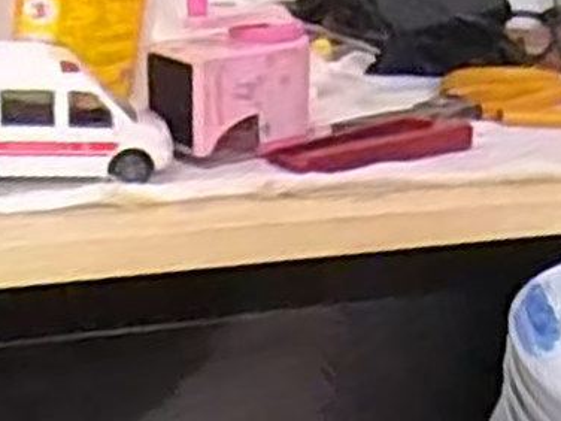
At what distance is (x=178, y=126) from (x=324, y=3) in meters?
0.222

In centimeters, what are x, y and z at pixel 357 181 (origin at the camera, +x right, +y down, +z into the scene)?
(3.5, -1.3, 51.7)

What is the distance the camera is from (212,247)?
483 mm

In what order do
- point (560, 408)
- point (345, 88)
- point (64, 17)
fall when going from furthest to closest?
point (345, 88), point (64, 17), point (560, 408)

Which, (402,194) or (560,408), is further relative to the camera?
(402,194)

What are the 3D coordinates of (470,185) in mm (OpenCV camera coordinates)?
(88, -12, 533)

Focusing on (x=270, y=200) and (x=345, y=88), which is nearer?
(x=270, y=200)

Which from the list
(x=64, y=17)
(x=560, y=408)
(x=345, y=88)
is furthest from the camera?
(x=345, y=88)

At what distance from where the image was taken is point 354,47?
2.238ft

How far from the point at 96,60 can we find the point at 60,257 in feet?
0.346

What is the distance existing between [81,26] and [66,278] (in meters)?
0.117

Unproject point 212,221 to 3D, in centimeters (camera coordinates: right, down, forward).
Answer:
(-2.8, 0.5, 48.4)

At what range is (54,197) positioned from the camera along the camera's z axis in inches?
18.55

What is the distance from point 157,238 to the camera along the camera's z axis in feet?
1.564

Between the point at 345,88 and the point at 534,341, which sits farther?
the point at 345,88

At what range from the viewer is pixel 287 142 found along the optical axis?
1.768 ft

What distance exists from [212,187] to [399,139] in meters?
0.121

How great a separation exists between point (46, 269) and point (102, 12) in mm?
123

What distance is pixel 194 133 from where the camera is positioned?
513 millimetres

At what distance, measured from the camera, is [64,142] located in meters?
0.483

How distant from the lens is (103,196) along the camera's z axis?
1.563 feet

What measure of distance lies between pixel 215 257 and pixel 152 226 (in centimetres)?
2.9

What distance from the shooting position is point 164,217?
1.573ft
